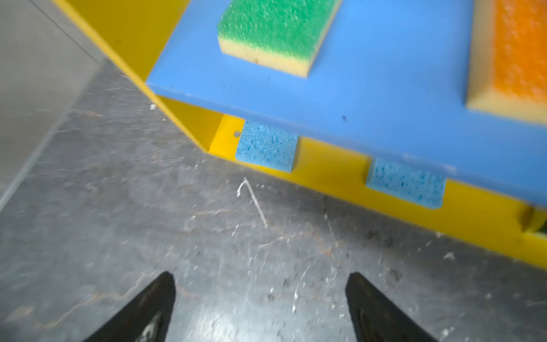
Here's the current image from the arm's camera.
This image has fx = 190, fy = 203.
Which way across the photo must the blue board at (379, 100) be dragged so that it reaches the thin white scrap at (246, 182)? Answer right or left. -> Left
Based on the image, should the gripper go left or right to retreat from the light blue sponge at (416, 185)? -> Left
If the light blue sponge at (416, 185) is the reference, is the blue board at (379, 100) closer to the camera or farther away? -> Closer
To end up at the blue board at (379, 100), does the thin white scrap have to move farther from the camera or closer to it? -> Closer
